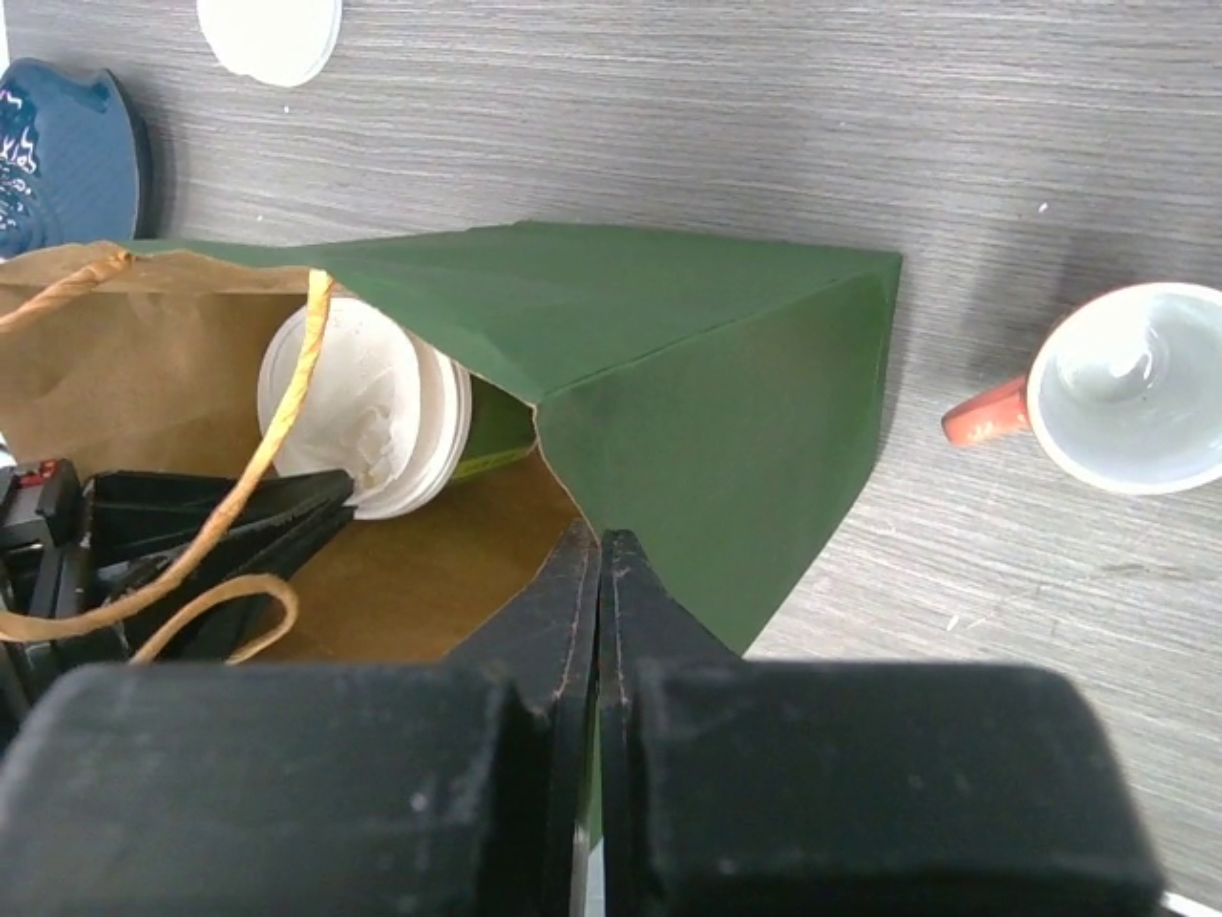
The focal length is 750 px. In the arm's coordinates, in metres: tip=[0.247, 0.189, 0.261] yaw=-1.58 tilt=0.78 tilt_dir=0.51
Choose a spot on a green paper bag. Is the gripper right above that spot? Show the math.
Green paper bag: at (697, 373)
Where the gripper would land: (829, 400)
Offset right in the image ≈ 0.009 m (as if seen from straight overhead; perspective puts the point's pixel left of the landing spot)
Offset up in the image ≈ 0.032 m
Image right, in the arm's axes = (cos(yaw), sin(yaw)) = (cos(-1.58), sin(-1.58)) = (-0.009, -1.000)
Image up, in the arm's axes = (-sin(yaw), cos(yaw)) = (1.000, -0.009)
Move = offset right * image right + offset up * image up = 0.009 * (-0.009, -1.000) + 0.032 * (1.000, -0.009) = (0.032, -0.009) m
Goal = tip + move = (0.247, 0.189) + (0.032, -0.009) = (0.279, 0.180) m
Distance to move = sqrt(0.032^2 + (-0.009)^2) = 0.033 m
Lined up (within 0.02 m)? 0.033 >= 0.02, so no
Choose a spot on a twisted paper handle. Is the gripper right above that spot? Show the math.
Twisted paper handle: at (20, 629)
Where the gripper would land: (829, 400)
Offset right in the image ≈ -0.110 m
Offset up in the image ≈ -0.020 m
Image right, in the arm's axes = (cos(yaw), sin(yaw)) = (cos(-1.58), sin(-1.58)) = (-0.009, -1.000)
Image up, in the arm's axes = (-sin(yaw), cos(yaw)) = (1.000, -0.009)
Move = offset right * image right + offset up * image up = -0.110 * (-0.009, -1.000) + (-0.020) * (1.000, -0.009) = (-0.019, 0.110) m
Goal = tip + move = (0.247, 0.189) + (-0.019, 0.110) = (0.228, 0.299) m
Distance to move = sqrt((-0.019)^2 + 0.110^2) = 0.112 m
Lined up (within 0.02 m)? 0.112 >= 0.02, so no
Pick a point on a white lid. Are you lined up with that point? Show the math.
White lid: at (277, 42)
Where the gripper would land: (829, 400)
Offset right in the image ≈ -0.320 m
Offset up in the image ≈ 0.191 m
Image right, in the arm's axes = (cos(yaw), sin(yaw)) = (cos(-1.58), sin(-1.58)) = (-0.009, -1.000)
Image up, in the arm's axes = (-sin(yaw), cos(yaw)) = (1.000, -0.009)
Move = offset right * image right + offset up * image up = -0.320 * (-0.009, -1.000) + 0.191 * (1.000, -0.009) = (0.194, 0.318) m
Goal = tip + move = (0.247, 0.189) + (0.194, 0.318) = (0.441, 0.507) m
Distance to move = sqrt(0.194^2 + 0.318^2) = 0.373 m
Lined up (within 0.02 m)? 0.373 >= 0.02, so no
